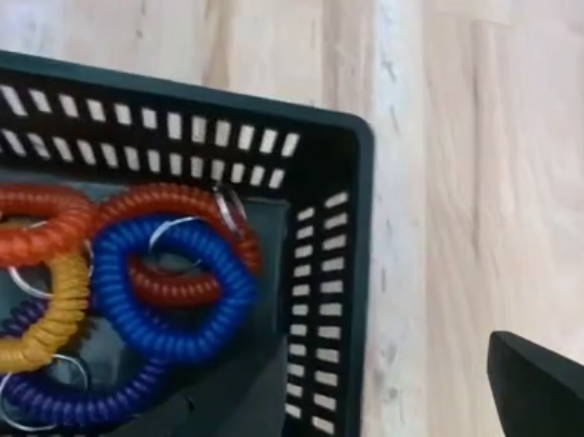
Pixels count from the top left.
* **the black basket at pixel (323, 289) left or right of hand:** Left.
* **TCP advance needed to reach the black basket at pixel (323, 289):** 4.3 cm.
